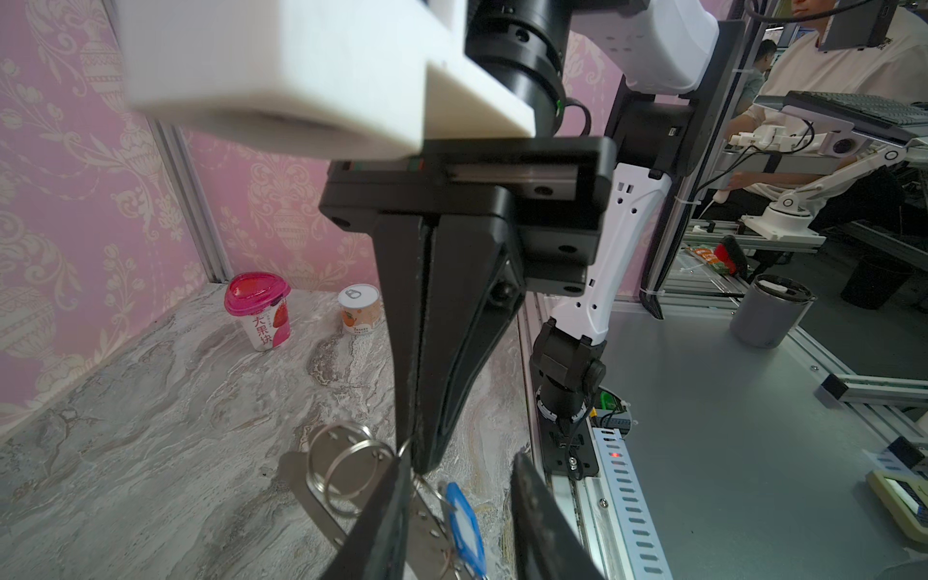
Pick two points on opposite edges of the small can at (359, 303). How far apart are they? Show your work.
True size ≈ 9.0 cm
Endpoints: (356, 284), (365, 333)
Apparent size = √((365 − 356)² + (333 − 284)²) = 50 px
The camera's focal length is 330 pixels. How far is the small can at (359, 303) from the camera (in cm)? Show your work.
Distance = focal length × true size / apparent size = 330 × 9.0 / 50 = 59.4 cm
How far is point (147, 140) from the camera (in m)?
0.62
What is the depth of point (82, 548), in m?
0.34
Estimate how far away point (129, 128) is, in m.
0.59
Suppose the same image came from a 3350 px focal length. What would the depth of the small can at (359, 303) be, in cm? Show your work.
Distance = focal length × true size / apparent size = 3350 × 9.0 / 50 = 603.0 cm
